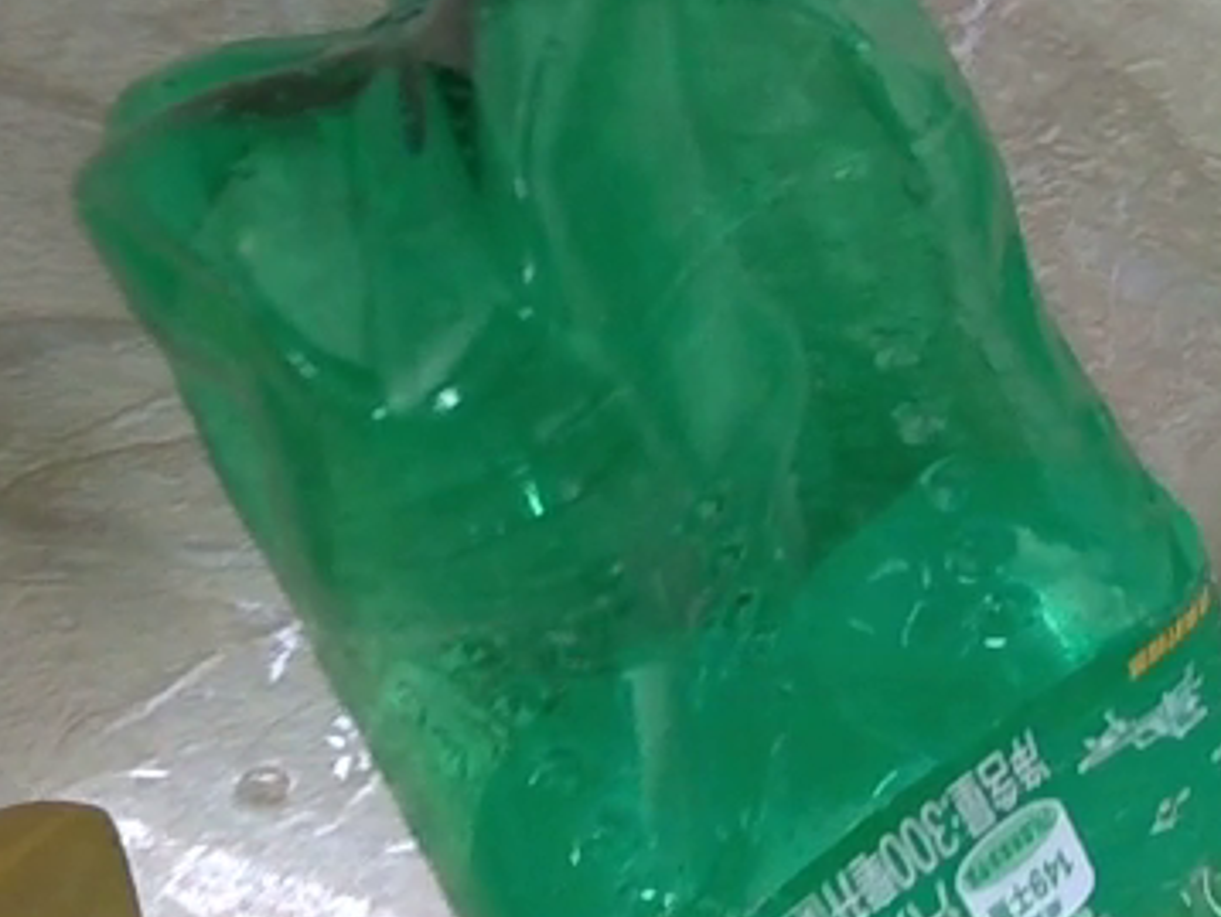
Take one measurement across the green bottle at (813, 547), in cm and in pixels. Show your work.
Physical size ≈ 5.9 cm
Opposite edges: (383, 775), (1095, 399)
Apparent size = √((1095 - 383)² + (775 - 399)²) = 805 px
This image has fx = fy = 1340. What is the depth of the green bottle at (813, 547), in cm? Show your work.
Distance = focal length · physical size / apparent size = 1340 · 5.9 / 805 = 9.8 cm
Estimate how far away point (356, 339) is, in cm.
7.4
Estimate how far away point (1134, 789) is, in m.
0.110
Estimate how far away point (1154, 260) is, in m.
0.147
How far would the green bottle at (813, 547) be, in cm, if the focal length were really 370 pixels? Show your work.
Distance = focal length · physical size / apparent size = 370 · 5.9 / 805 = 2.7 cm
